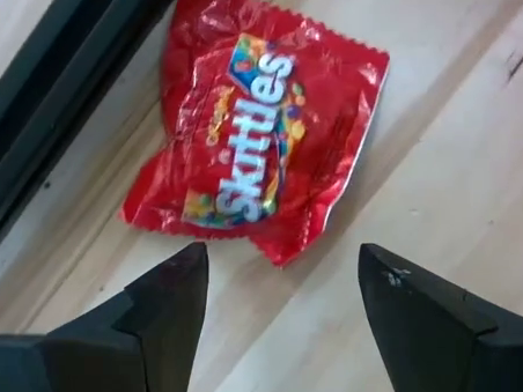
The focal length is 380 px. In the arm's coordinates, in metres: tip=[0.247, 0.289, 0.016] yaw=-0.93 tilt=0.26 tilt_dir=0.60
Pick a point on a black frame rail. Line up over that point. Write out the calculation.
Black frame rail: at (8, 148)
Going straight down, the gripper lands at: (283, 250)
Offset right in the image ≈ -0.084 m
Offset up in the image ≈ 0.034 m
Image right, in the arm's axes = (cos(yaw), sin(yaw)) = (cos(-0.93), sin(-0.93)) = (0.598, -0.802)
Image up, in the arm's axes = (-sin(yaw), cos(yaw)) = (0.802, 0.598)
Move = offset right × image right + offset up × image up = -0.084 × (0.598, -0.802) + 0.034 × (0.802, 0.598) = (-0.023, 0.088) m
Goal = tip + move = (0.247, 0.289) + (-0.023, 0.088) = (0.224, 0.377) m
Distance to move = √((-0.023)² + 0.088²) = 0.091 m
Lined up already (within 0.02 m)? 0.091 ≥ 0.02, so no
